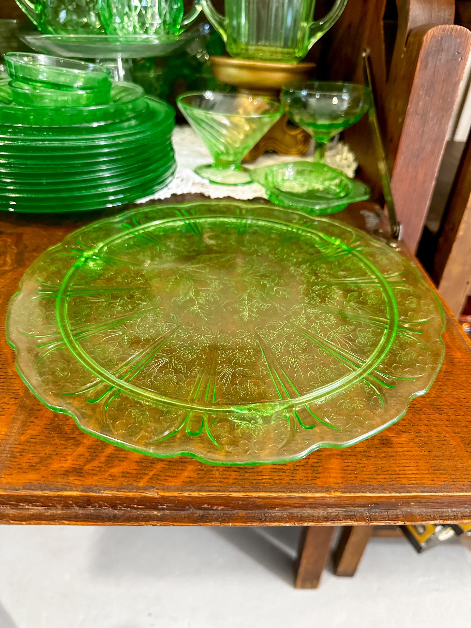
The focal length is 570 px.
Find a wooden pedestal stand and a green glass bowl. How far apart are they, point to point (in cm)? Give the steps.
Wooden pedestal stand: at (270, 88), depth ≈ 48.4 cm
Green glass bowl: at (310, 186), depth ≈ 47.6 cm
Gap across the image ≈ 9.2 cm
Depth gap = 48.4 − 47.6 = 0.8 cm
Total distance = √(gap across the image² + depth gap²) = √(9.2² + 0.8²) = 9.2 cm
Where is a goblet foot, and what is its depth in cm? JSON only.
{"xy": [224, 174], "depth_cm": 48.9}
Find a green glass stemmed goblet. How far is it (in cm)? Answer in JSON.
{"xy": [228, 129], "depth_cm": 47.3}
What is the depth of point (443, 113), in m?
0.41
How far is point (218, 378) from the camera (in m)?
0.30
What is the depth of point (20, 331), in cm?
31.0
